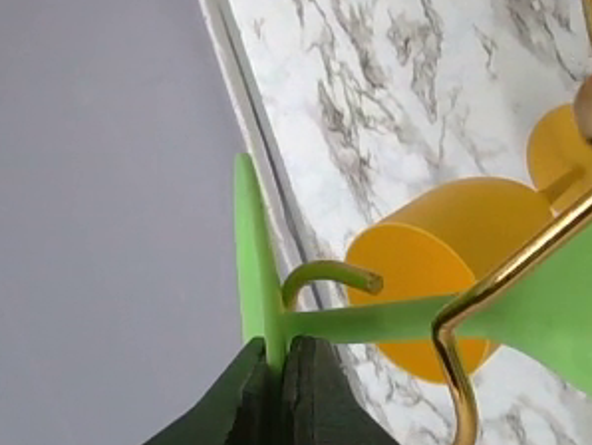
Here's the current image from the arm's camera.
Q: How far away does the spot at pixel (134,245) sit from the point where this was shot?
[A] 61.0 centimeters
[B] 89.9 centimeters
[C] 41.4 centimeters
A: A
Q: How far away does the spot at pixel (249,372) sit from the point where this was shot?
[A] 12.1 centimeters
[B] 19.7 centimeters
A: A
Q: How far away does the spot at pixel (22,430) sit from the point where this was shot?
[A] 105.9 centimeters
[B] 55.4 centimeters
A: B
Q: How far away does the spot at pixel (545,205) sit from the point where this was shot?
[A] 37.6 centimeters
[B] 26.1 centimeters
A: A
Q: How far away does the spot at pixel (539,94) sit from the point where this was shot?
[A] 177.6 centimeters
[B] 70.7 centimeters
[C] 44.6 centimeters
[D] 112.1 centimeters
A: C
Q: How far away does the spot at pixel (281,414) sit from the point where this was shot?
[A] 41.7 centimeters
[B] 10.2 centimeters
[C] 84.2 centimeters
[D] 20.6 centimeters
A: B
